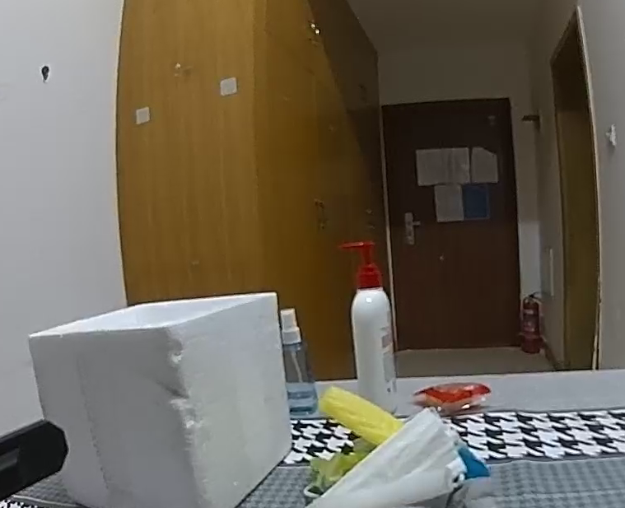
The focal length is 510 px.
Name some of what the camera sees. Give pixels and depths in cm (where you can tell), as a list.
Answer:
- small clear spray bottle (297, 373)
- red packet (454, 393): 53.6 cm

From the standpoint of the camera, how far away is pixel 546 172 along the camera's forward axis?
10.529 ft

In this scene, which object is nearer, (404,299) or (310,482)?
(310,482)

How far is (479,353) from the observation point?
12.037 feet

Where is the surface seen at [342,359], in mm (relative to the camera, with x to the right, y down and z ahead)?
(155, 542, 2563)

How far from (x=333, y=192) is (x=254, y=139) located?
100.1cm

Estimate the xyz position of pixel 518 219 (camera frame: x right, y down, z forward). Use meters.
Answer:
(1.612, -0.322, 3.799)

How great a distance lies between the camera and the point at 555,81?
105.44 inches

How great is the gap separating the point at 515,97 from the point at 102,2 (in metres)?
3.193

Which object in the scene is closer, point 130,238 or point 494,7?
point 130,238

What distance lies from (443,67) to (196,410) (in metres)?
4.118

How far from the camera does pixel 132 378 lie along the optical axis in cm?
34.6

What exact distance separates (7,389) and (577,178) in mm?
2891

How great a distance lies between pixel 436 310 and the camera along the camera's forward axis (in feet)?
13.186

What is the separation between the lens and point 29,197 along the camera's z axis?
140.8 centimetres

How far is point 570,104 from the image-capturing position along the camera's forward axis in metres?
2.621

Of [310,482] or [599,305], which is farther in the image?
[599,305]

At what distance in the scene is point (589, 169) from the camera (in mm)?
2586
